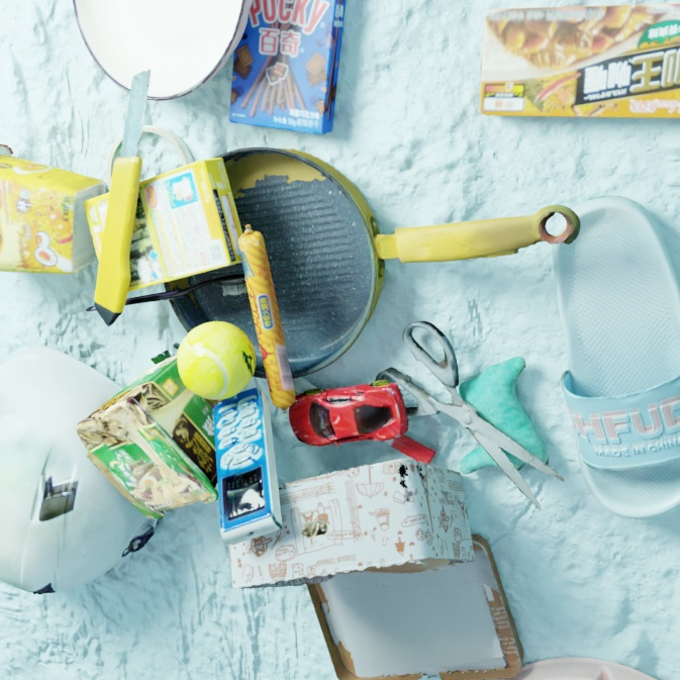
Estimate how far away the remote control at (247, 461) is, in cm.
74.6
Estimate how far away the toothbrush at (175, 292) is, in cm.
80.8
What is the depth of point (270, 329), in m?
0.744
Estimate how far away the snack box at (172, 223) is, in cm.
77.8
